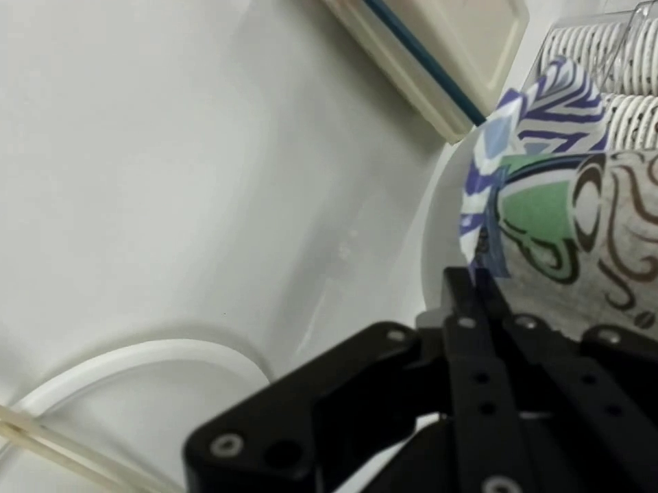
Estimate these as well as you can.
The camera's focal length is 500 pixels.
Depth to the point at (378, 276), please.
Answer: 46.9 cm from the camera.
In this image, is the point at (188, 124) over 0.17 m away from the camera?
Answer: yes
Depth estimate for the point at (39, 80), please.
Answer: It's about 25.7 cm away.
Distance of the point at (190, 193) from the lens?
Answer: Looks like 32.2 cm.
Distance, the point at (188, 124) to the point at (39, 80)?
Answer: I'd say 7.8 cm.
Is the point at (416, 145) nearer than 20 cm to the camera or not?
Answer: no
